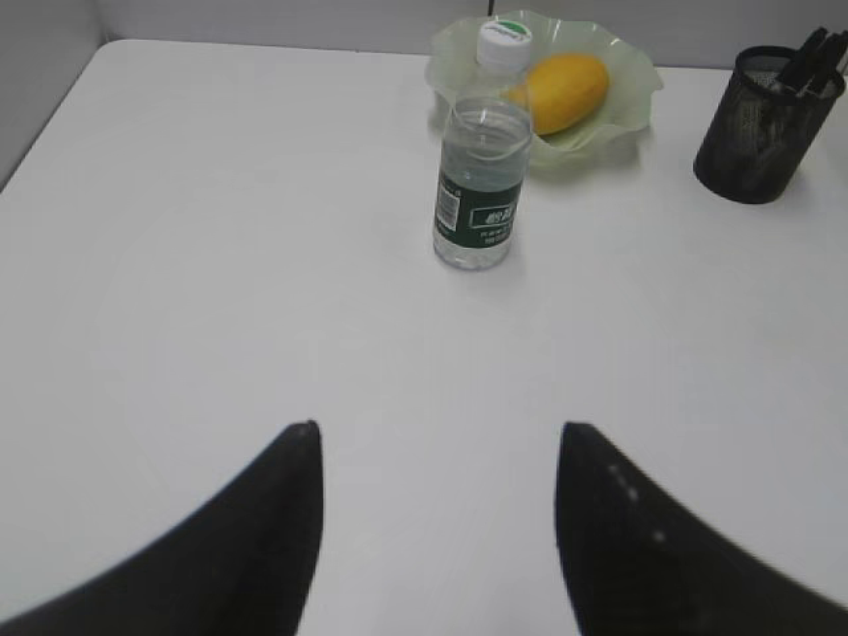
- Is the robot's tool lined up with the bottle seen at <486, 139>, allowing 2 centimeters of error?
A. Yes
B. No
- B. No
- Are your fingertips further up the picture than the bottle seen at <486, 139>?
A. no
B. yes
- A. no
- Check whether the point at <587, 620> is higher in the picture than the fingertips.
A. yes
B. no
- B. no
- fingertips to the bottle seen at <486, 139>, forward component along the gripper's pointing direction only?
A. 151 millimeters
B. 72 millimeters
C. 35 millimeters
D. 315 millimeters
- D. 315 millimeters
